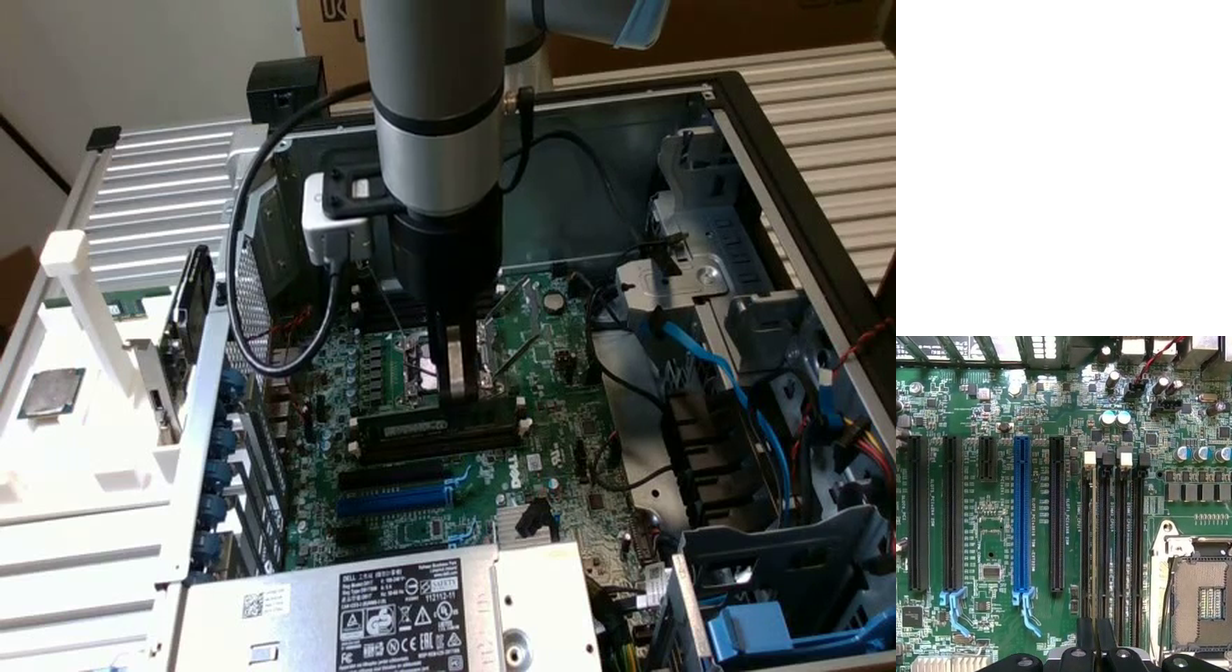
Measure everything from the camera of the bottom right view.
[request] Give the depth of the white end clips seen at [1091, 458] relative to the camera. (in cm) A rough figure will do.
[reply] 18 cm
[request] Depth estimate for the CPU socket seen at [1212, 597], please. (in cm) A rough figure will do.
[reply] 20 cm
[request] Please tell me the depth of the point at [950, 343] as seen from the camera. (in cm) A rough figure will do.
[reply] 17 cm
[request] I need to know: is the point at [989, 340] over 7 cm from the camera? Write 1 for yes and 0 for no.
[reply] 1
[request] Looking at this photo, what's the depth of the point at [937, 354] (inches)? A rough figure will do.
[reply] 7 in
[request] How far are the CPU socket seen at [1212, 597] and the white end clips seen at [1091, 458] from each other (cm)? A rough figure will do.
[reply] 11 cm
